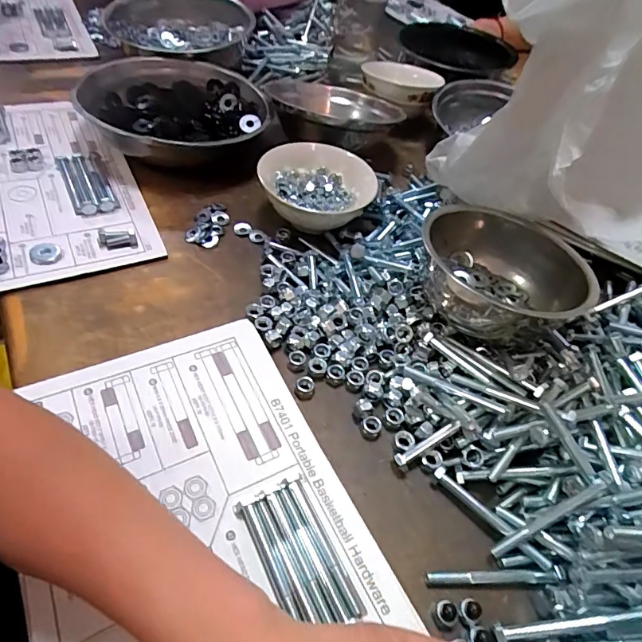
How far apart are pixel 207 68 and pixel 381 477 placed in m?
0.692

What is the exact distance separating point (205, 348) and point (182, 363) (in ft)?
0.088

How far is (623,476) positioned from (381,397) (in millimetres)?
206

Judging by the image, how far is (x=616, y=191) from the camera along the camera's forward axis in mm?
362

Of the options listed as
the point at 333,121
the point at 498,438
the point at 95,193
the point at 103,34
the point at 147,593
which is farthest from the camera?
the point at 103,34

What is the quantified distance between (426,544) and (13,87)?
2.956 ft

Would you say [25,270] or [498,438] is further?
[25,270]

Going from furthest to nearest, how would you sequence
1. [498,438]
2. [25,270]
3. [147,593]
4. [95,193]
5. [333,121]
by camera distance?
[333,121] → [95,193] → [25,270] → [498,438] → [147,593]

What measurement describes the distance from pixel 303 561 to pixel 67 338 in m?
0.303

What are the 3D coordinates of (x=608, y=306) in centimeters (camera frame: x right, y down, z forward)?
(34.7, -1.8, 56.2)

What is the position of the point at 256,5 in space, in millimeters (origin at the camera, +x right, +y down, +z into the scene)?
(-135, -656, 970)

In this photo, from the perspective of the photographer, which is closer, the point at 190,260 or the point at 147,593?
the point at 147,593

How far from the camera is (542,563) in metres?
0.357

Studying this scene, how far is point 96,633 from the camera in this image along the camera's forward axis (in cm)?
29.5

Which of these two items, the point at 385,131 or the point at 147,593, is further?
the point at 385,131

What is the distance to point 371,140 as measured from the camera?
70.9 centimetres

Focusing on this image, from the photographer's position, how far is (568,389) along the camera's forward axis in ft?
1.338

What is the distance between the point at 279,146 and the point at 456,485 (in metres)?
0.464

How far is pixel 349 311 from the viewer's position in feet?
1.635

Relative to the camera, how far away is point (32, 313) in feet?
1.518

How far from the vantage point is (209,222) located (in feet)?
1.942

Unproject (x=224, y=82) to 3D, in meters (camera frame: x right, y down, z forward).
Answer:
(-0.159, -0.391, 0.764)

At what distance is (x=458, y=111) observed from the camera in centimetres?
83.5
